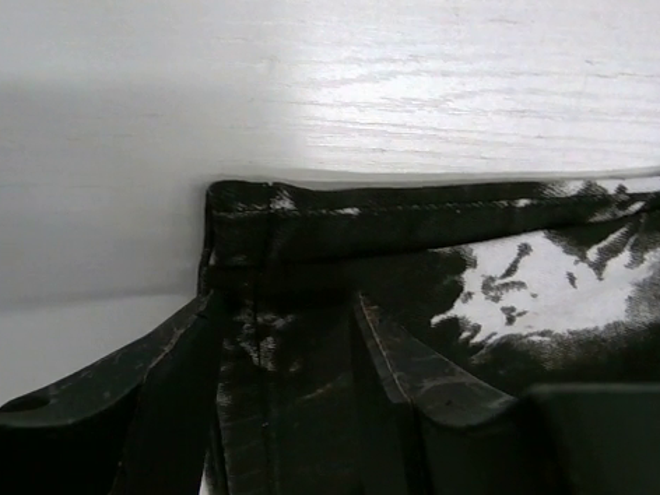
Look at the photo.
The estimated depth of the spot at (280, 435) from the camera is 17.9 cm.
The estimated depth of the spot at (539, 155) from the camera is 16.0 cm.
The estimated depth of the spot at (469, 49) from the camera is 13.7 cm.
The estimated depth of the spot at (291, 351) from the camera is 16.5 cm.
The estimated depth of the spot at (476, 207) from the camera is 15.6 cm.
